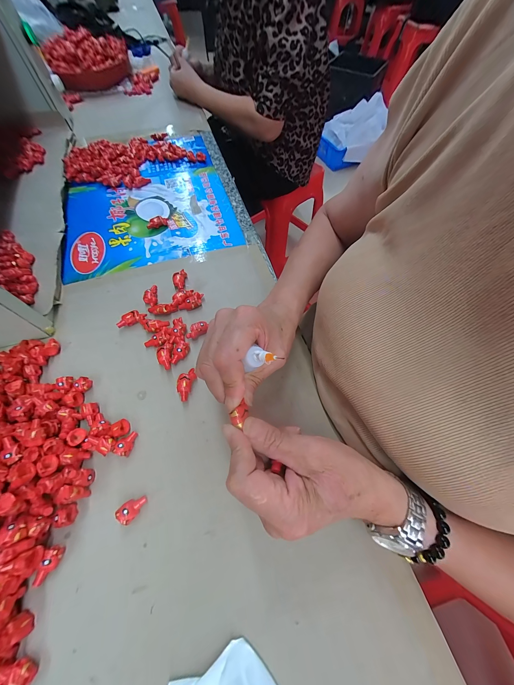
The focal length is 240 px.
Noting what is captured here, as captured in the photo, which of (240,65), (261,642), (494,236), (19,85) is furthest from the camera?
(240,65)

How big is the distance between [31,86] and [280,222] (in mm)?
817

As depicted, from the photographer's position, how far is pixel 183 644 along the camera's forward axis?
0.185 meters

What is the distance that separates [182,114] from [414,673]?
1.099 meters

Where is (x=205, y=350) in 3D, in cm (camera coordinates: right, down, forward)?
(-4.2, 0.6, 19.2)

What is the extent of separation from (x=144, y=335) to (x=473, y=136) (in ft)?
1.146

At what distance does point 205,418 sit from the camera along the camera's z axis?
0.884ft

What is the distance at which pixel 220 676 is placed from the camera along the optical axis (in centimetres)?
17.2

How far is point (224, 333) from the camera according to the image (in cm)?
18.3

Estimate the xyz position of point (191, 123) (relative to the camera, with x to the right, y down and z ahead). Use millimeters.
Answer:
(-185, -617, 663)

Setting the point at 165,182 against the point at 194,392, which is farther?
the point at 165,182

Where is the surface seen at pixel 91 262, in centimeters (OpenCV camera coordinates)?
(-26.8, -13.0, 38.1)

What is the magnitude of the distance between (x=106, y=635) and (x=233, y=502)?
0.132 metres

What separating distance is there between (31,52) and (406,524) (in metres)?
0.935

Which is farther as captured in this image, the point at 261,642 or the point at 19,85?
the point at 19,85

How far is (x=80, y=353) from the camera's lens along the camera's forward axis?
30.4 centimetres

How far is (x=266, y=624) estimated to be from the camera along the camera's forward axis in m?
0.191

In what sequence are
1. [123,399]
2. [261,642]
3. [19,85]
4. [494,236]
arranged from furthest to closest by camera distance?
[19,85], [123,399], [261,642], [494,236]

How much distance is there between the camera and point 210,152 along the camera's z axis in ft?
1.817

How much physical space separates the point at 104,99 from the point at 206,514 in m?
1.010

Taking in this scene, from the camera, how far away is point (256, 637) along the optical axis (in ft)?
0.611

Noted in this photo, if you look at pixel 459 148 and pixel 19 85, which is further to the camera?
pixel 19 85

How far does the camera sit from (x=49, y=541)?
220 millimetres
